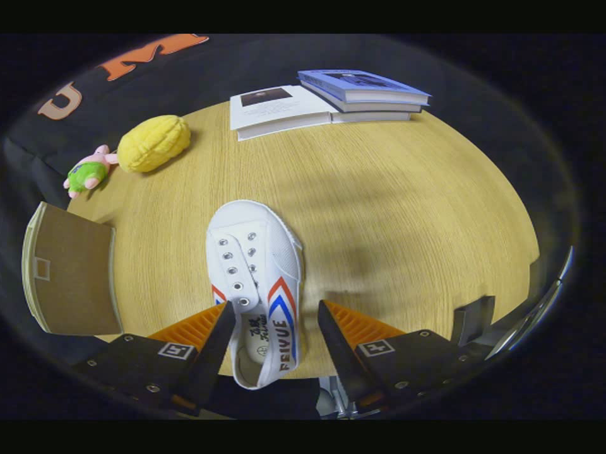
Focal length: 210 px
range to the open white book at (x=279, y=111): 29 cm
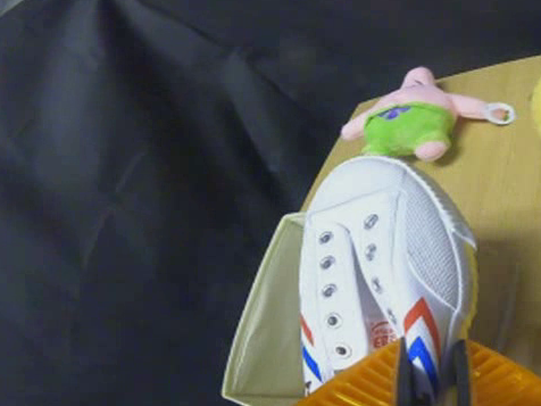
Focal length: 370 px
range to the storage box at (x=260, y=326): 39 cm
